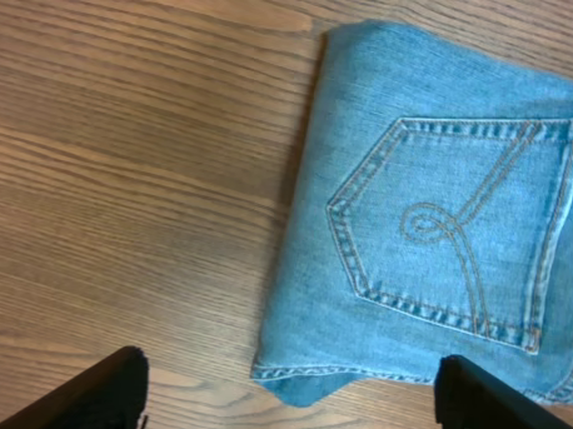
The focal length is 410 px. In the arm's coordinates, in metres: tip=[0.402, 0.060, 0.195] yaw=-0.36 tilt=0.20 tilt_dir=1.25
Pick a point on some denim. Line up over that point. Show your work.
Denim: pixel (489, 233)
Spot straight below the gripper: (295, 217)
Gap right in the picture ≈ 0.117 m
Gap up in the picture ≈ -0.007 m
Picture right, in the arm's axes = (cos(yaw), sin(yaw)) = (cos(-0.36), sin(-0.36)) = (0.936, -0.352)
Picture up, in the arm's axes = (-sin(yaw), cos(yaw)) = (0.352, 0.936)
Move = gap right × picture right + gap up × picture up = 0.117 × (0.936, -0.352) + (-0.007) × (0.352, 0.936) = (0.107, -0.048) m
Target = tip + move = (0.402, 0.060) + (0.107, -0.048) = (0.509, 0.012) m
Length of the move = √(0.107² + (-0.048)²) = 0.117 m
Lined up already (within 0.02 m)? 0.117 ≥ 0.02, so no
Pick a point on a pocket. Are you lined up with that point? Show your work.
Pocket: pixel (448, 208)
Spot straight below the gripper: (295, 217)
Gap right in the picture ≈ 0.090 m
Gap up in the picture ≈ 0.008 m
Picture right, in the arm's axes = (cos(yaw), sin(yaw)) = (cos(-0.36), sin(-0.36)) = (0.936, -0.352)
Picture up, in the arm's axes = (-sin(yaw), cos(yaw)) = (0.352, 0.936)
Move = gap right × picture right + gap up × picture up = 0.090 × (0.936, -0.352) + 0.008 × (0.352, 0.936) = (0.087, -0.024) m
Target = tip + move = (0.402, 0.060) + (0.087, -0.024) = (0.489, 0.036) m
Length of the move = √(0.087² + (-0.024)²) = 0.090 m
Lined up (within 0.02 m)? 0.090 ≥ 0.02, so no
